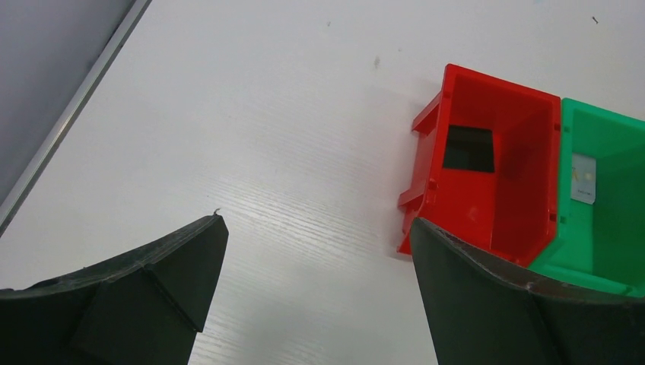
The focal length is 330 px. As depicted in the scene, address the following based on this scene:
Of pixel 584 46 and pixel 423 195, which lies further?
pixel 584 46

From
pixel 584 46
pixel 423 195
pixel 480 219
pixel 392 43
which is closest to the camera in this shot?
pixel 423 195

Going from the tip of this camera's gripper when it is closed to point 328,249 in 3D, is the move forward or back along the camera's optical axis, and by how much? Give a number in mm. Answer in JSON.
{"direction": "forward", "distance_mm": 183}

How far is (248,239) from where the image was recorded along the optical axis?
1.066 ft

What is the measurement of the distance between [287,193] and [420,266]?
8.86 inches

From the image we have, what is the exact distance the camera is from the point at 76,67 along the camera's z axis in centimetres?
36.0

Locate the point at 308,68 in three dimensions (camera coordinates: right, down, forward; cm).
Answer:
(-2.1, -13.5, 37.7)

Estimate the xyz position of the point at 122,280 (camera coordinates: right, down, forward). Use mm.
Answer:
(-48, 22, 77)

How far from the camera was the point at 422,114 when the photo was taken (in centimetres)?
34.7

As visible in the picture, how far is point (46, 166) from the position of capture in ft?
1.040

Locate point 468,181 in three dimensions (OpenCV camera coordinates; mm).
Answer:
(158, -6, 369)

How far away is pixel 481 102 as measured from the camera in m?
0.342

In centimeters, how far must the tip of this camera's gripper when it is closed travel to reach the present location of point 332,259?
19.0

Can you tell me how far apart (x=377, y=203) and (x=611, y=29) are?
42.3 cm

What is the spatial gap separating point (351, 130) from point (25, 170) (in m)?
0.329

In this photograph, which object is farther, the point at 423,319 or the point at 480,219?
the point at 480,219

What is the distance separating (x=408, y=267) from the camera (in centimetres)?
33.9

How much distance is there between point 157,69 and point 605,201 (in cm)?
51.7

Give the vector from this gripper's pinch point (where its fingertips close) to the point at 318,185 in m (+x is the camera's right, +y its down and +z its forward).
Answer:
(-0.004, -0.018, 0.197)

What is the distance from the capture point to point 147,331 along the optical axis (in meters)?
0.086

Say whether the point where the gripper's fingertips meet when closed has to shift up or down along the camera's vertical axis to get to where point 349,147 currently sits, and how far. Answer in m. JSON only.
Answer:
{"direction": "up", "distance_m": 0.059}

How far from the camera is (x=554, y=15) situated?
443 mm

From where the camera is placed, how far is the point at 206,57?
364 mm

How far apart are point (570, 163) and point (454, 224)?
119 mm

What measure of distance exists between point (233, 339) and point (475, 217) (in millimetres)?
278

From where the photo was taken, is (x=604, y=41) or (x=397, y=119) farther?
(x=604, y=41)

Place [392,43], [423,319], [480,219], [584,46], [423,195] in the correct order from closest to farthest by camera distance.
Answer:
[423,195] → [423,319] → [480,219] → [392,43] → [584,46]
